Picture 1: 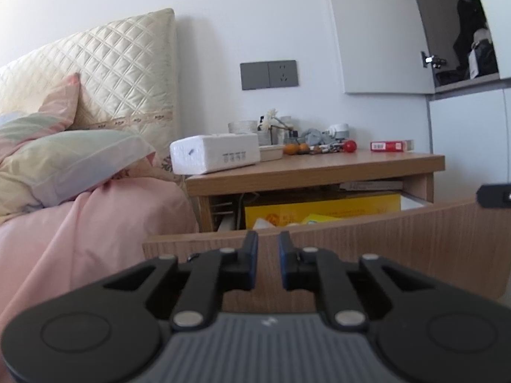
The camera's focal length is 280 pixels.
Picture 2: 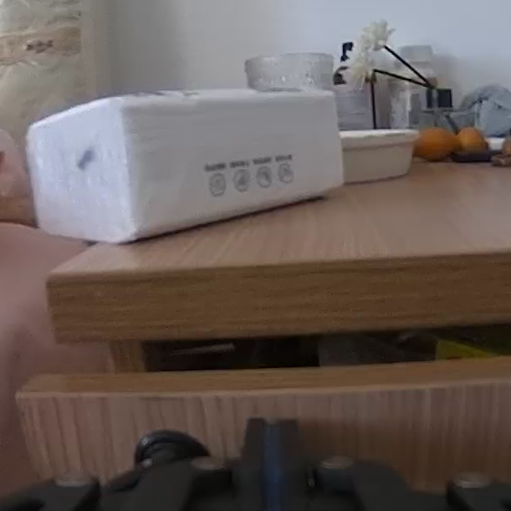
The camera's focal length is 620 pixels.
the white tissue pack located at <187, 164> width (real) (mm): 57
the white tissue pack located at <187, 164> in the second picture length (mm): 159
